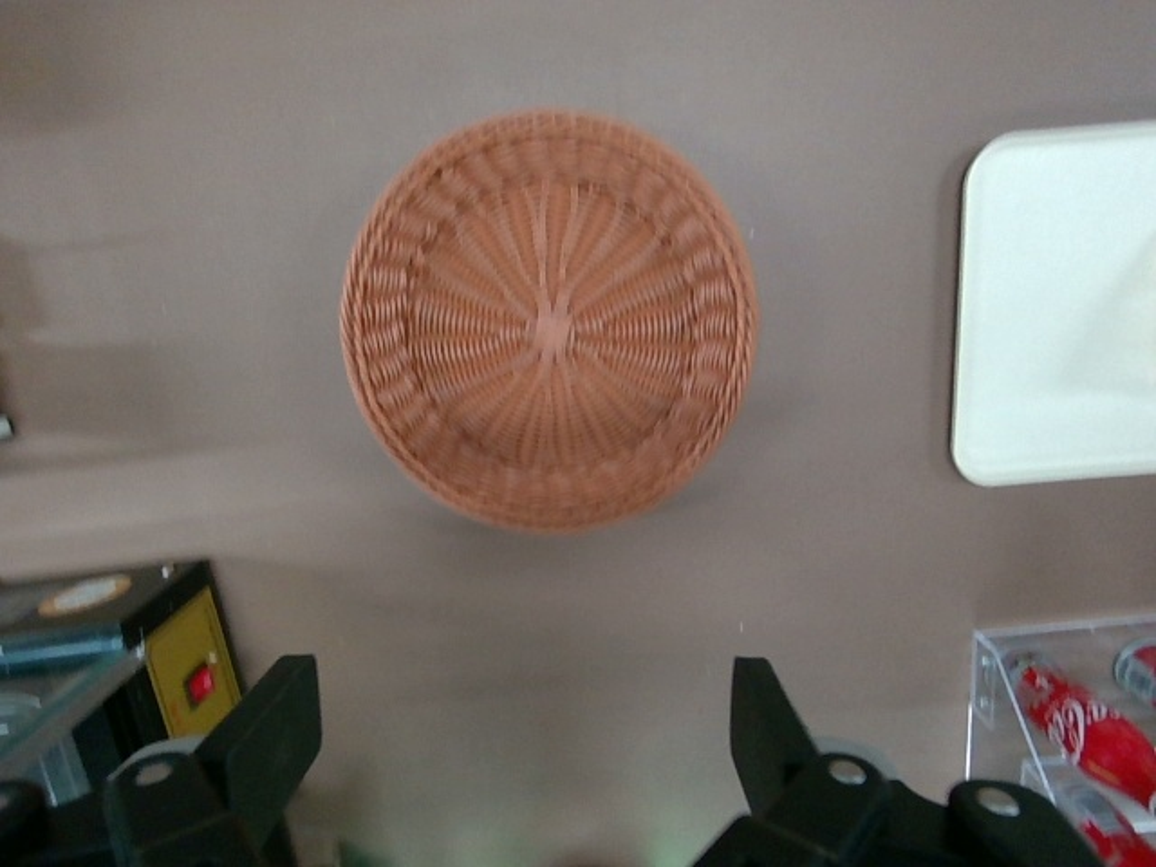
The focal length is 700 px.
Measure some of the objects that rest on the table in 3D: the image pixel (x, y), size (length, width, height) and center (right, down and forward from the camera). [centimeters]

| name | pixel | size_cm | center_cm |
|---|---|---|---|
| round wicker basket | [550, 318] | [28.6, 28.3, 5.3] | [-1.9, -7.6, 52.1] |

